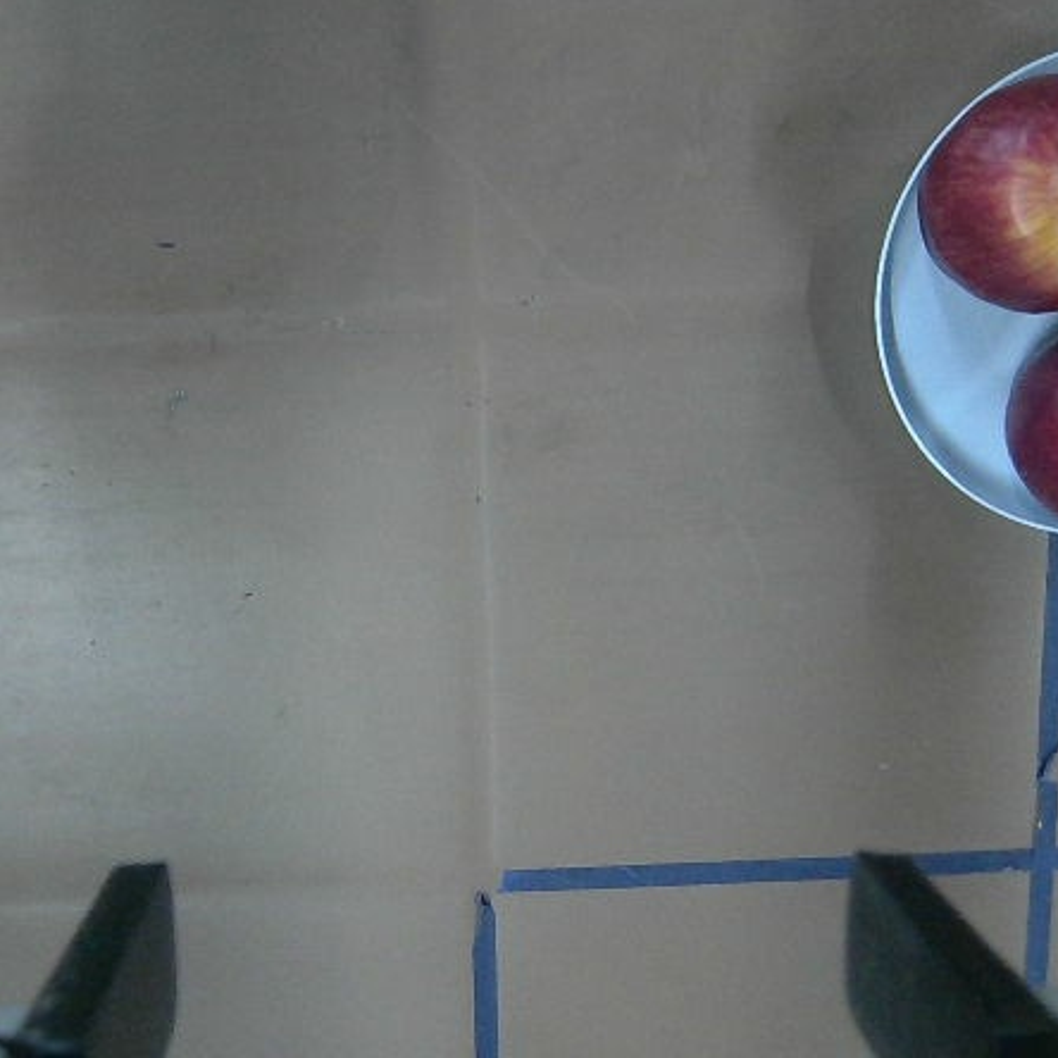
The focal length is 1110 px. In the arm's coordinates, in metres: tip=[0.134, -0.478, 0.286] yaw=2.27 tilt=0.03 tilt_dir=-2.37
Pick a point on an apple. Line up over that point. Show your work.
Apple: pixel (1049, 189)
Spot straight below the gripper: (455, 569)
Gap right in the image ≈ 0.191 m
Gap up in the image ≈ 0.131 m
Image right, in the arm's axes = (cos(yaw), sin(yaw)) = (cos(2.27), sin(2.27)) = (-0.644, 0.765)
Image up, in the arm's axes = (-sin(yaw), cos(yaw)) = (-0.765, -0.644)
Move = gap right · image right + gap up · image up = 0.191 · (-0.644, 0.765) + 0.131 · (-0.765, -0.644) = (-0.223, 0.062) m
Target = tip + move = (0.134, -0.478) + (-0.223, 0.062) = (-0.089, -0.416) m
Length of the move = √((-0.223)² + 0.062²) = 0.231 m
Already lined up (within 0.02 m)? 0.231 ≥ 0.02, so no
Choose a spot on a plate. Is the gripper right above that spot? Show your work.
Plate: pixel (954, 349)
Spot straight below the gripper: (455, 569)
Gap right in the image ≈ 0.194 m
Gap up in the image ≈ 0.083 m
Image right, in the arm's axes = (cos(yaw), sin(yaw)) = (cos(2.27), sin(2.27)) = (-0.644, 0.765)
Image up, in the arm's axes = (-sin(yaw), cos(yaw)) = (-0.765, -0.644)
Move = gap right · image right + gap up · image up = 0.194 · (-0.644, 0.765) + 0.083 · (-0.765, -0.644) = (-0.188, 0.095) m
Target = tip + move = (0.134, -0.478) + (-0.188, 0.095) = (-0.054, -0.383) m
Length of the move = √((-0.188)² + 0.095²) = 0.211 m
Lined up (within 0.02 m)? 0.211 ≥ 0.02, so no
